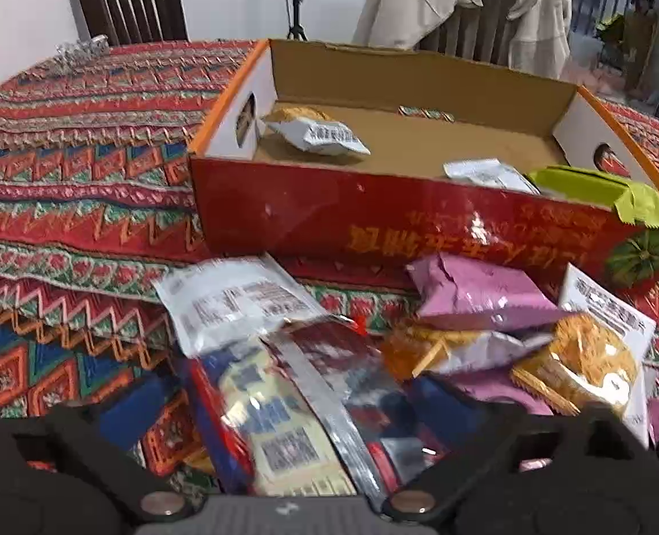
Tell me the distance between the camera and point (65,137). A rough figure will do. Say it as you would aloud.
three hundred sixty-six millimetres
For my depth test, please say which of point (579,44) and point (466,151) is the farther object.
point (579,44)
Point (605,58) or point (644,343), which one's closer?
point (644,343)
What distance is point (81,248) from the camera at? A rough figure will do. Say it as you would aloud.
two hundred fifty-six millimetres
Quick one: depth of point (78,34)? A rough figure will do. Say it as you would aloud.
six hundred forty-six millimetres
